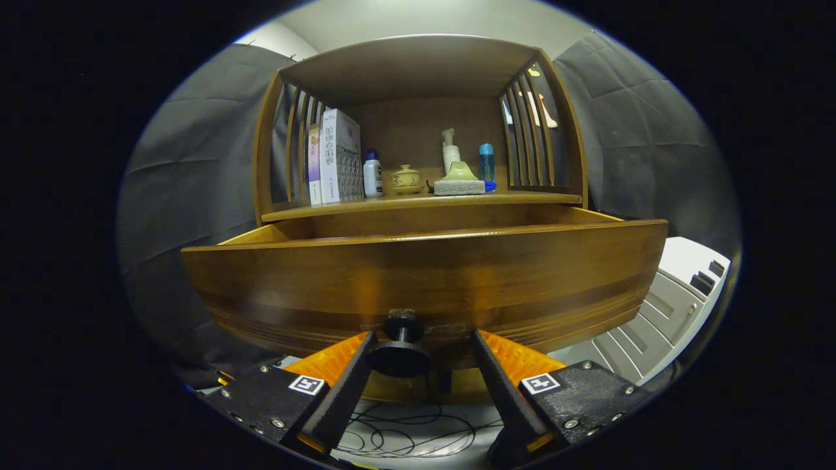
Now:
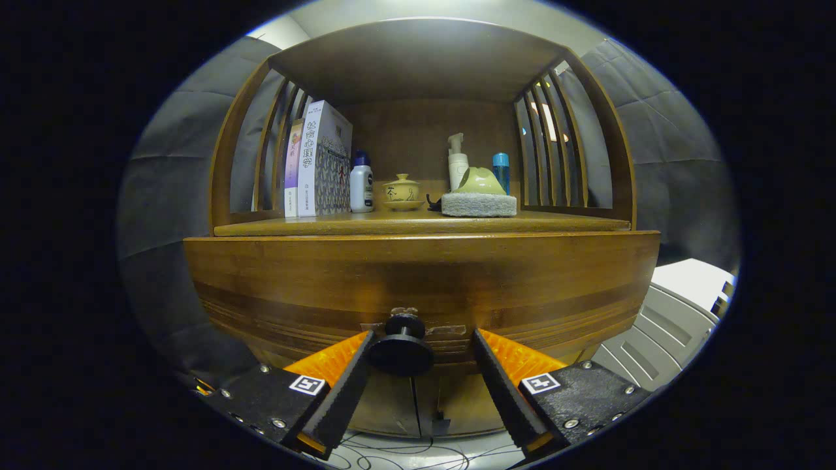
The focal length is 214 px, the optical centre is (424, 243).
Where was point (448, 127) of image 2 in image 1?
[442, 123]
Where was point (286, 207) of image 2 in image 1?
[311, 197]
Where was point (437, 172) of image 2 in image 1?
[435, 161]
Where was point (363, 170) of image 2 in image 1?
[373, 163]
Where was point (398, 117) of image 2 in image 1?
[398, 115]
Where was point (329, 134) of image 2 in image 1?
[343, 136]
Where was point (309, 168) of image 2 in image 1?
[332, 165]
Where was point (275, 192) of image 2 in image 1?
[302, 185]
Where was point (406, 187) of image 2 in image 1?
[409, 175]
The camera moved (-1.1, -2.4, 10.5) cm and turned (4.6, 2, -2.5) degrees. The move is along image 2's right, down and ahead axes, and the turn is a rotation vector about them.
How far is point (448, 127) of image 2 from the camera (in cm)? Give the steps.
In image 1: (442, 123)
Lens distortion: too large to triangulate
Depth by eye ≈ 48.3 cm
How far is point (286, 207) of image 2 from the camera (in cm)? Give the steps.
In image 1: (311, 197)
Lens distortion: too large to triangulate
Depth by eye ≈ 35.3 cm
